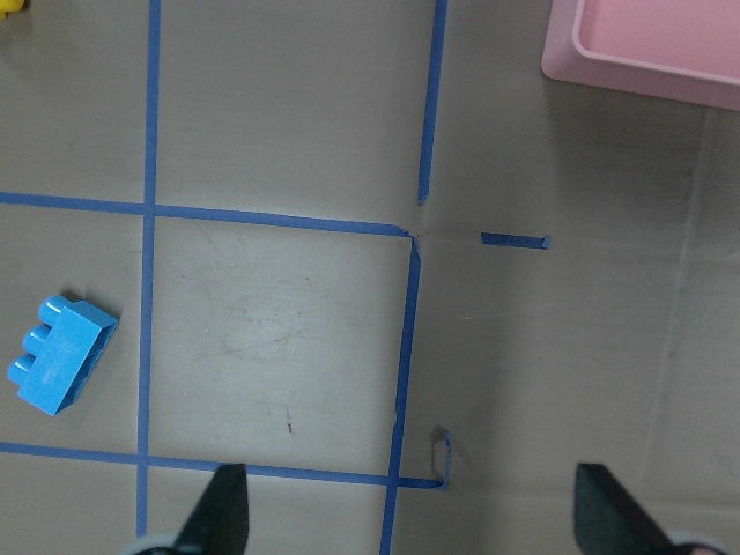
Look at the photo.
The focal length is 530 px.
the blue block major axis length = 104 mm
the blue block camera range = 467 mm
